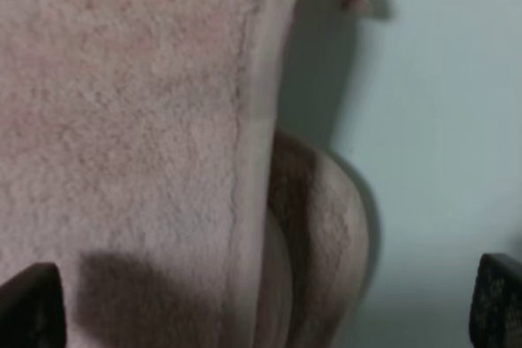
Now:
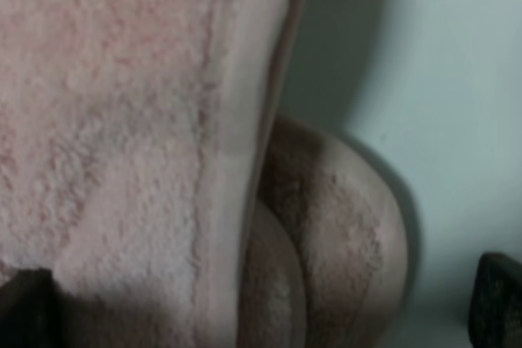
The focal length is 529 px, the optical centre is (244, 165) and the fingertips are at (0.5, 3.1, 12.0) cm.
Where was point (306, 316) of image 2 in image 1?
[292, 289]
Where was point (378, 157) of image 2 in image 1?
[349, 165]
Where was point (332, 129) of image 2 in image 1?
[316, 143]
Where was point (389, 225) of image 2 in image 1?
[354, 211]
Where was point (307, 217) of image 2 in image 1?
[292, 206]
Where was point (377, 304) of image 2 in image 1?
[346, 276]
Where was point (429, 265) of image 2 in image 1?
[387, 256]
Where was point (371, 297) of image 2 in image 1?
[341, 270]
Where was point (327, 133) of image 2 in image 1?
[310, 143]
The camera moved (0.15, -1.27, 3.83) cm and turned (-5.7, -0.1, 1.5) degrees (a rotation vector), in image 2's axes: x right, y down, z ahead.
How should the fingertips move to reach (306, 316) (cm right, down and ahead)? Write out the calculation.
In image 1: (292, 289)
Lens distortion: small
Without the rotation = (292, 289) rotated by (5.7, 0.1, -1.5) degrees = (295, 233)
Parallax in y = 233 − 316 = -83 px
Pixels from centre = 233 − 165 = 68 px
Depth = (focal length × move down − pixels from centre × move ahead) ÷ parallax = (529 × (-1.27) − 68 × 3.83) ÷ (-83) = (-671.83 − 260.44) ÷ (-83) = -932.27 ÷ (-83) = 11.2 cm
Right of the camera = (x − centre x) × depth ÷ focal length = (306 − 244) × 11.2 ÷ 529 = 1.3 cm
Down from the camera = (y − centre y) × depth ÷ focal length = (316 − 165) × 11.2 ÷ 529 = 3.2 cm
Offset = (right, down, depth) − fingertips = (1.3, 3.2, 11.2) − (0.5, 3.1, 12.0) = (0.8, 0.1, -0.8) cm
Between the fingers? yes
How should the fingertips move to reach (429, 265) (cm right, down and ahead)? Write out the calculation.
In image 1: (387, 256)
Lens distortion: small
Without the rotation = (387, 256) rotated by (5.7, 0.1, -1.5) degrees = (388, 199)
Parallax in y = 199 − 265 = -66 px
Pixels from centre = 199 − 165 = 34 px
Depth = (focal length × move down − pixels from centre × move ahead) ÷ parallax = (529 × (-1.27) − 34 × 3.83) ÷ (-66) = (-671.83 − 130.22) ÷ (-66) = -802.05 ÷ (-66) = 12.2 cm
Right of the camera = (x − centre x) × depth ÷ focal length = (429 − 244) × 12.2 ÷ 529 = 4.3 cm
Down from the camera = (y − centre y) × depth ÷ focal length = (265 − 165) × 12.2 ÷ 529 = 2.3 cm
Offset = (right, down, depth) − fingertips = (4.3, 2.3, 12.2) − (0.5, 3.1, 12.0) = (3.8, -0.8, 0.2) cm
Between the fingers? maybe
